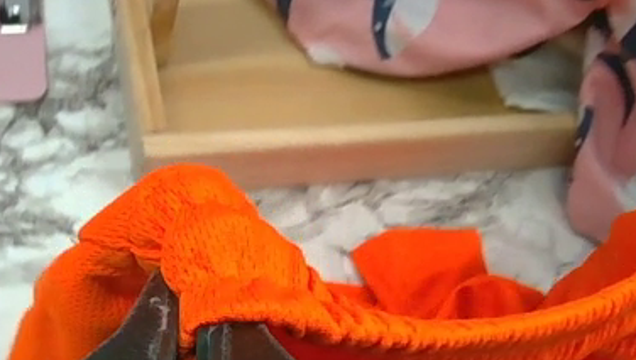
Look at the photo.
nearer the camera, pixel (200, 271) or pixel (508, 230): pixel (200, 271)
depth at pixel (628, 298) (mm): 220
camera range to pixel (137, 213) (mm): 149
